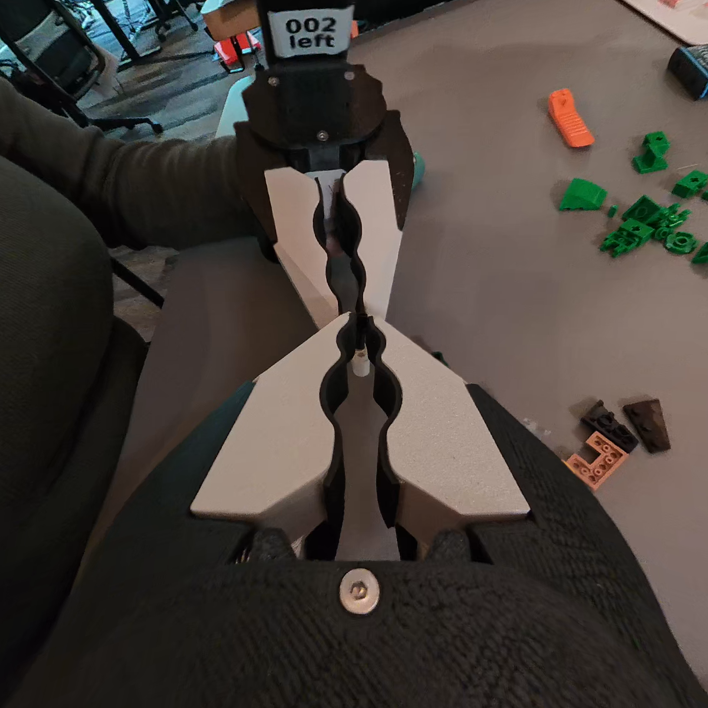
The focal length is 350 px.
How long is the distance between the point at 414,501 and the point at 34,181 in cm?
33.0

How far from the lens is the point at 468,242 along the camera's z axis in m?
0.258

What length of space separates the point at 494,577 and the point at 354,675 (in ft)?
0.076

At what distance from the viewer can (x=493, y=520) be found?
0.064m

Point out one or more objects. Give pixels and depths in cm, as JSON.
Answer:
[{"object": "orange separator", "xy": [571, 119], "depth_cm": 27.9}]

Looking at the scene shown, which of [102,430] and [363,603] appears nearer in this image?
[363,603]

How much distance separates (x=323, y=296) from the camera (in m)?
0.162

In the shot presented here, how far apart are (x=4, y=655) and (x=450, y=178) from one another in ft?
1.433

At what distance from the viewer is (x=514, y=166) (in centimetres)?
28.1

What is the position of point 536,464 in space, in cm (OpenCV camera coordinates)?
(3.9, 2.3, 7.2)

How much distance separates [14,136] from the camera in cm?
27.5

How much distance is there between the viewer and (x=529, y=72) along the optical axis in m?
0.336

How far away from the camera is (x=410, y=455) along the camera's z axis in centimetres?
7.6

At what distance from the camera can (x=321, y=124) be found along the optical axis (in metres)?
0.177

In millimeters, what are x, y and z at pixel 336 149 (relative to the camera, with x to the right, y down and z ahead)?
(-8, -107, 180)

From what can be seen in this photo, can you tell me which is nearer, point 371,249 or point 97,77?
point 371,249

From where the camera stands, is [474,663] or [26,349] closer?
[474,663]

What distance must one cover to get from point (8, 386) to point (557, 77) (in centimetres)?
48.8
